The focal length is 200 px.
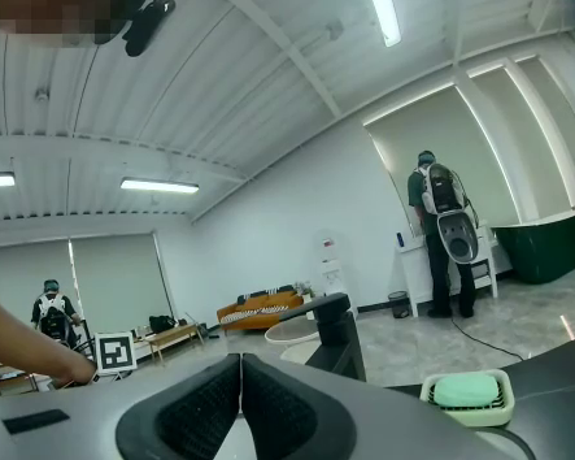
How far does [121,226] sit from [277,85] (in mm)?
3620

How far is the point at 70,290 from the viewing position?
1.932m

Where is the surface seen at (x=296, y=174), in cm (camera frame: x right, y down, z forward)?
(16.1, -89.8, 323.9)

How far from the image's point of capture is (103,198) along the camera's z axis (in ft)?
7.708

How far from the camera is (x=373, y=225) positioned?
2.693m

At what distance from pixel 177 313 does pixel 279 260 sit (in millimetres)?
2462

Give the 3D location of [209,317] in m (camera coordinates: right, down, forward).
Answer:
(-1.763, 2.038, 4.003)

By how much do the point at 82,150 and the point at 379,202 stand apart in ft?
11.851

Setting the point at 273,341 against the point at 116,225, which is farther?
the point at 116,225

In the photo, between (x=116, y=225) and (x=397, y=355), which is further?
(x=116, y=225)

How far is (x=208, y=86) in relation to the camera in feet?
5.549

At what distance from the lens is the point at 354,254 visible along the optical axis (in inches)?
110.17

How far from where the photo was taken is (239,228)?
3832 mm

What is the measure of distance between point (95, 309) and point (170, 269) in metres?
1.739

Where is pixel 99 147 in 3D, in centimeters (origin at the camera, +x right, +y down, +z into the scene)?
(-197.4, -101.2, 149.2)

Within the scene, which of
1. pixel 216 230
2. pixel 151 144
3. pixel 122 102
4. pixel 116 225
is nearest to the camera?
pixel 122 102

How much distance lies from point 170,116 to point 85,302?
10.897 feet

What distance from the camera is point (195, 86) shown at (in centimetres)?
161.9

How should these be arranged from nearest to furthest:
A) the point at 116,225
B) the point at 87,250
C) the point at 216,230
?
the point at 87,250, the point at 116,225, the point at 216,230

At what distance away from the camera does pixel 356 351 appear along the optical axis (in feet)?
0.791

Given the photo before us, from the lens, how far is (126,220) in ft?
10.223

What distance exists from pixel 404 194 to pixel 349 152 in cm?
93.7
